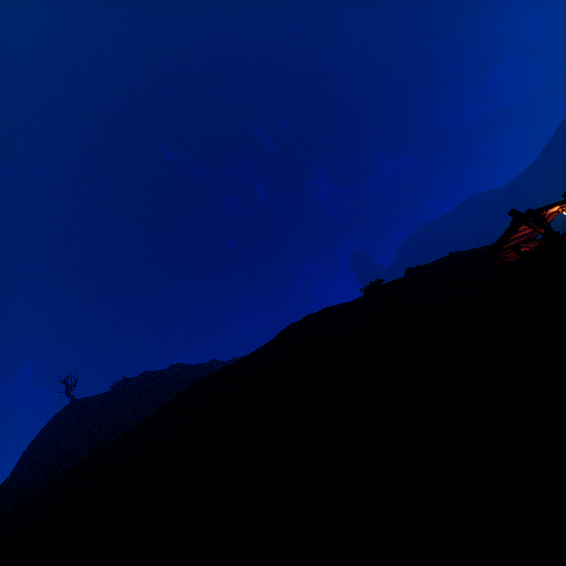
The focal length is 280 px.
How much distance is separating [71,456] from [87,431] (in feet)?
19.1

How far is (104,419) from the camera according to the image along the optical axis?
2552 centimetres

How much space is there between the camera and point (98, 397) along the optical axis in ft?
96.6

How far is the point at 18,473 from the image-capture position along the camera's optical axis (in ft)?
71.8

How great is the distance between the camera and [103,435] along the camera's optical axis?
891 inches

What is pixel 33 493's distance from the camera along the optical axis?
12430 mm

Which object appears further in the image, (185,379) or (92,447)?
(185,379)

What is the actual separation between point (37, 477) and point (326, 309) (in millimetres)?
20499

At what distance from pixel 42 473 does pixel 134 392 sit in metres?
11.9

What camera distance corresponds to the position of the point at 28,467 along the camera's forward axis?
22047 mm

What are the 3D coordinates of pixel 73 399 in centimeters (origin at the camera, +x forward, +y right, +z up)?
(3052, -2255, -1254)

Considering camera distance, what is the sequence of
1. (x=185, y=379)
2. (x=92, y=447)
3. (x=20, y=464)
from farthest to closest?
(x=185, y=379) > (x=20, y=464) > (x=92, y=447)

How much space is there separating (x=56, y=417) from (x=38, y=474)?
11343mm

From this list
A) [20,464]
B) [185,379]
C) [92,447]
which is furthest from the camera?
[185,379]

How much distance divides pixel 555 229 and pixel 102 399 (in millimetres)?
77924

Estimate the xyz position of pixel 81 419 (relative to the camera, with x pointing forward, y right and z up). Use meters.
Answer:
(26.64, -18.94, -12.86)

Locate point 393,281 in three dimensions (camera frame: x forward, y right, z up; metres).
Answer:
(13.77, 5.40, 0.06)

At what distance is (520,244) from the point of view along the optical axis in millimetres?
13391

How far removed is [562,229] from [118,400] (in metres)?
73.5

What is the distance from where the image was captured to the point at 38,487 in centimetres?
1306

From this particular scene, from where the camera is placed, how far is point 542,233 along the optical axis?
983cm

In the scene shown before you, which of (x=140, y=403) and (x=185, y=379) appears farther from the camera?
(x=185, y=379)
